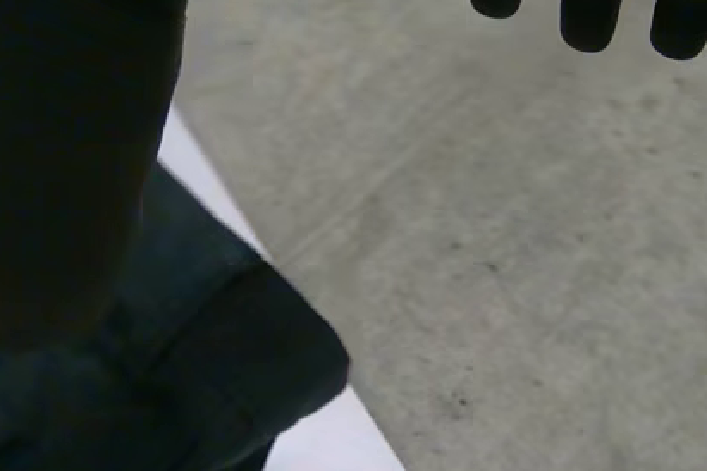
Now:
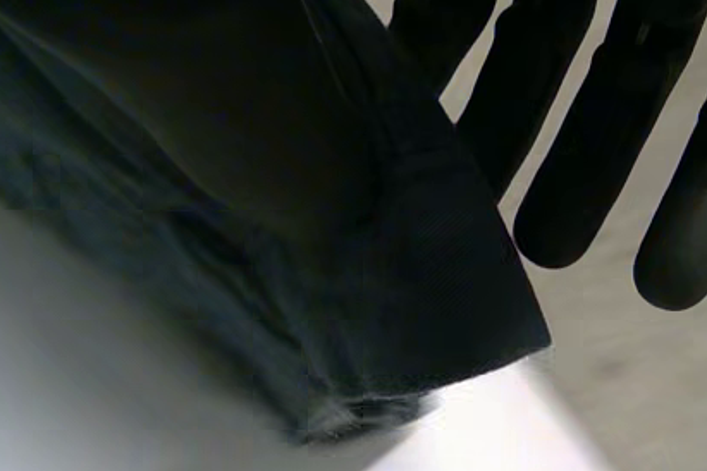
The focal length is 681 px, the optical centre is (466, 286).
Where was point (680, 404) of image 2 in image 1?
[534, 450]
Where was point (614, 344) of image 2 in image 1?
[461, 375]
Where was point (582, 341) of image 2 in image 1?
[424, 370]
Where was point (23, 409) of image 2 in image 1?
out of view
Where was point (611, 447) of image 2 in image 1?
out of view
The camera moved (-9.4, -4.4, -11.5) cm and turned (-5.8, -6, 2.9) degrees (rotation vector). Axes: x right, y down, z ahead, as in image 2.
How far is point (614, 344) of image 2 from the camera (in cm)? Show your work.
Match in image 1: (461, 375)
Lens distortion: small
Corrected for the turn = (461, 375) rotated by (5.8, 6, -2.9) degrees = (535, 304)
Parallax in x = 535 - 614 = -79 px
Pixels from centre = 535 - 466 = 69 px
Depth = (focal length * move right - pixels from centre * move ahead) / parallax = (681 * (-9.4) - 69 * (-11.5)) / (-79) = (-6401.4 - (-793.5)) / (-79) = -5607.9 / (-79) = 71.0 cm
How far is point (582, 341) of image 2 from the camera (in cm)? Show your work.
Match in image 1: (424, 370)
Lens distortion: small
Corrected for the turn = (424, 370) rotated by (5.8, 6, -2.9) degrees = (498, 301)
Parallax in x = 498 - 582 = -84 px
Pixels from centre = 498 - 466 = 32 px
Depth = (focal length * move right - pixels from centre * move ahead) / parallax = (681 * (-9.4) - 32 * (-11.5)) / (-84) = (-6401.4 - (-368)) / (-84) = -6033.4 / (-84) = 71.8 cm
